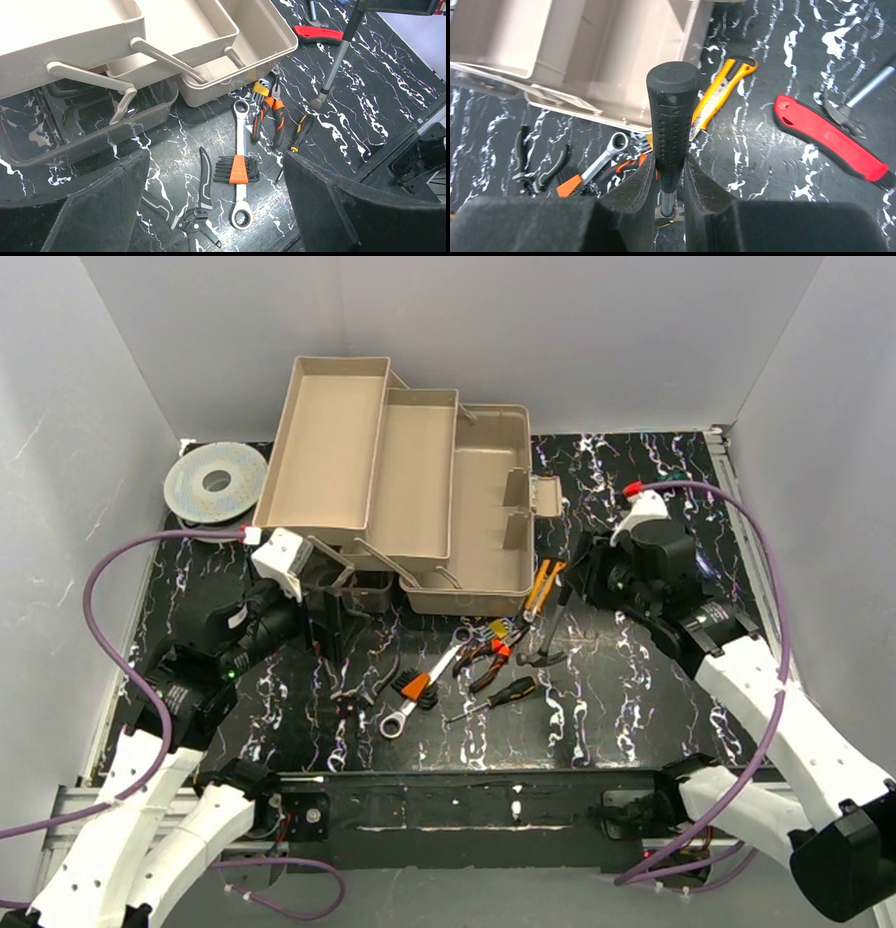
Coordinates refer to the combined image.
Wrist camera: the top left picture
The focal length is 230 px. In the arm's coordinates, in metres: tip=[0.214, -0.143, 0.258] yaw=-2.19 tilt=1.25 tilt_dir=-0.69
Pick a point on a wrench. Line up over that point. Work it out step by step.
Wrench: pixel (241, 141)
Spot straight below the gripper: (186, 190)
Gap right in the image ~ 0.095 m
Gap up in the image ~ 0.090 m
Image right, in the arm's axes = (cos(yaw), sin(yaw)) = (cos(-2.19), sin(-2.19)) = (-0.580, -0.814)
Image up, in the arm's axes = (-sin(yaw), cos(yaw)) = (0.814, -0.580)
Move = gap right * image right + gap up * image up = 0.095 * (-0.580, -0.814) + 0.090 * (0.814, -0.580) = (0.018, -0.130) m
Target = tip + move = (0.214, -0.143) + (0.018, -0.130) = (0.232, -0.273) m
Distance to move = sqrt(0.018**2 + (-0.130)**2) = 0.131 m
Lined up to begin with (within 0.02 m)? 0.131 >= 0.02, so no
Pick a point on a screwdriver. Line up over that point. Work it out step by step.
Screwdriver: pixel (300, 132)
Spot straight below the gripper: (186, 190)
Gap right in the image ~ 0.213 m
Gap up in the image ~ 0.114 m
Image right, in the arm's axes = (cos(yaw), sin(yaw)) = (cos(-2.19), sin(-2.19)) = (-0.580, -0.814)
Image up, in the arm's axes = (-sin(yaw), cos(yaw)) = (0.814, -0.580)
Move = gap right * image right + gap up * image up = 0.213 * (-0.580, -0.814) + 0.114 * (0.814, -0.580) = (-0.031, -0.240) m
Target = tip + move = (0.214, -0.143) + (-0.031, -0.240) = (0.183, -0.383) m
Distance to move = sqrt((-0.031)**2 + (-0.240)**2) = 0.242 m
Lined up to begin with (within 0.02 m)? 0.242 >= 0.02, so no
